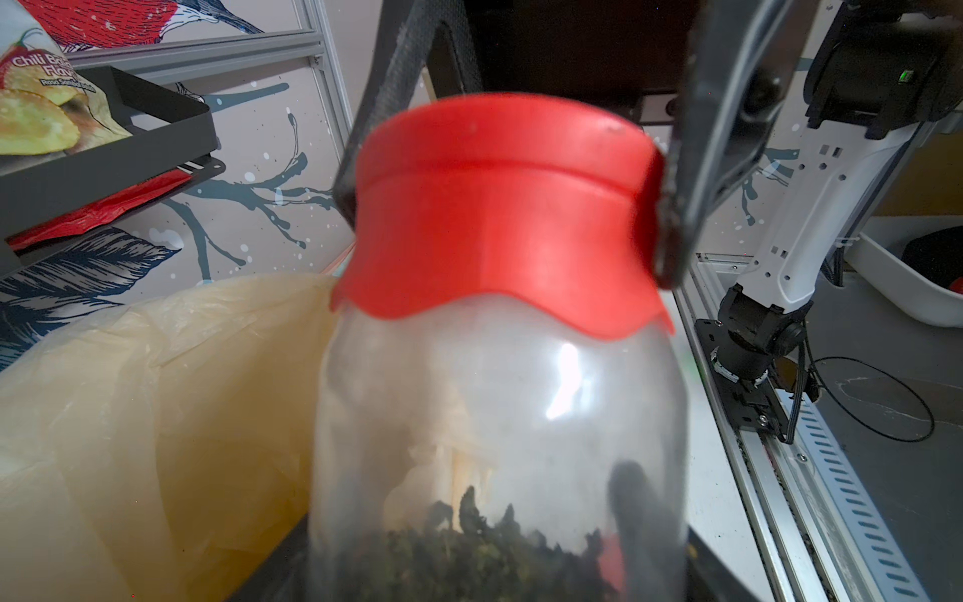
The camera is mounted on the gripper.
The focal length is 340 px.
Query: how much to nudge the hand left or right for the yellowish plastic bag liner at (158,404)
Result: 8.7 inches to the left
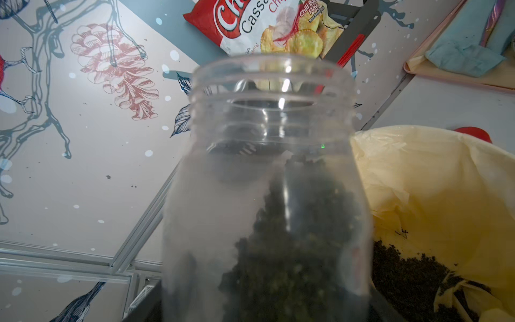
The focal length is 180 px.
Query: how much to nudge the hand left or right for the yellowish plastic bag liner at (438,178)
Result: 10.1 inches to the right
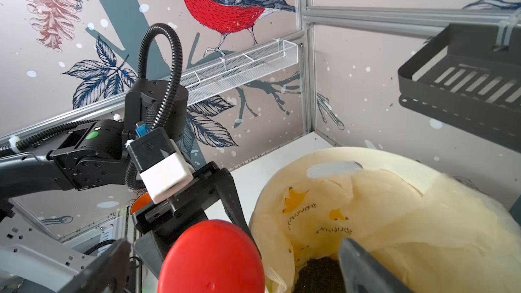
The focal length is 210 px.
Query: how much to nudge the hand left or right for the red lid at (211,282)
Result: 0.5 inches to the left
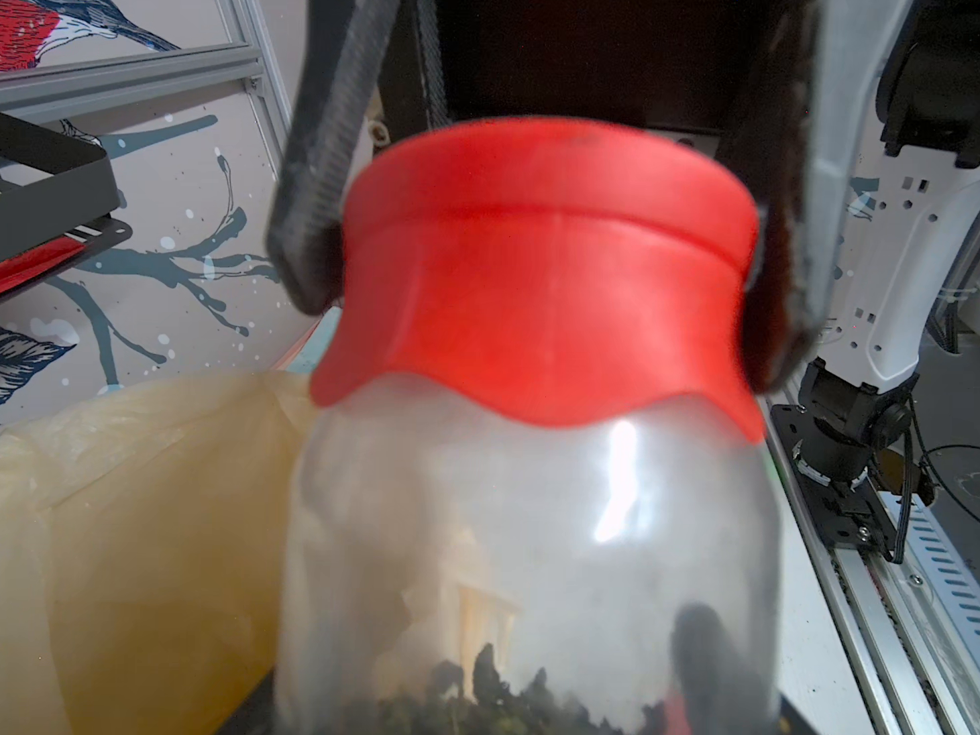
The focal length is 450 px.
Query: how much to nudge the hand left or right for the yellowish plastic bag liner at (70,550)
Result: 8.7 inches to the left
